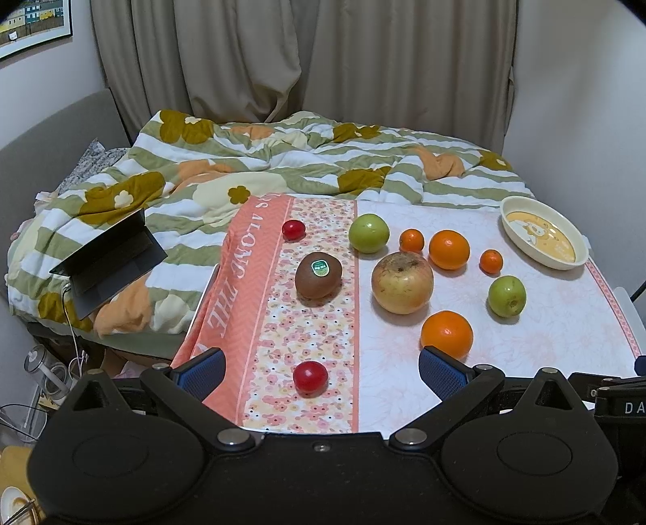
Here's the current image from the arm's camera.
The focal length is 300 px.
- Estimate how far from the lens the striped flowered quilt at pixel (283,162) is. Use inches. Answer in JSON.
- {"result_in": 39.9}
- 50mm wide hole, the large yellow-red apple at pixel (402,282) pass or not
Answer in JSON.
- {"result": false}
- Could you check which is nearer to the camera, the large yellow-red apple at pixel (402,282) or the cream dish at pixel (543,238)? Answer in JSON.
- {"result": "large yellow-red apple"}
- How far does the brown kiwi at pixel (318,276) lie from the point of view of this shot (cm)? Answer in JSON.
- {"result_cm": 34.4}
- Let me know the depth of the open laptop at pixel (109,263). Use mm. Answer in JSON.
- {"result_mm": 687}
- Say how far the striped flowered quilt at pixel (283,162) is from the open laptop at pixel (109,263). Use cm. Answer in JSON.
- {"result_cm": 67.1}
